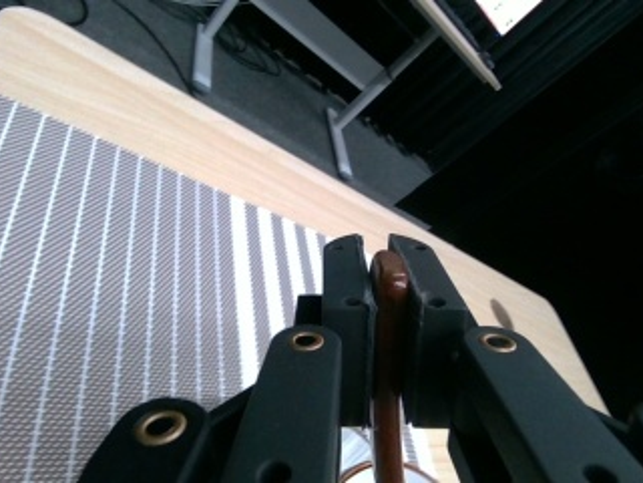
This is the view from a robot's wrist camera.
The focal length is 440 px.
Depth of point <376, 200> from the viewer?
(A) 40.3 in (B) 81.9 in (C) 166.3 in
(B) 81.9 in
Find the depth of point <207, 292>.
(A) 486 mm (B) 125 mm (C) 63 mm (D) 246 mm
(D) 246 mm
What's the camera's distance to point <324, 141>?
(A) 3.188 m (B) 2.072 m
(B) 2.072 m
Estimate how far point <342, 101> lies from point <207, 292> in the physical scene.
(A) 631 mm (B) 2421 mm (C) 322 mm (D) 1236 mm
(B) 2421 mm
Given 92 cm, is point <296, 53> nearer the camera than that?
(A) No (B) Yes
(A) No
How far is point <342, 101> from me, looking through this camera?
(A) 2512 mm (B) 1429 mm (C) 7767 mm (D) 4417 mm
(A) 2512 mm
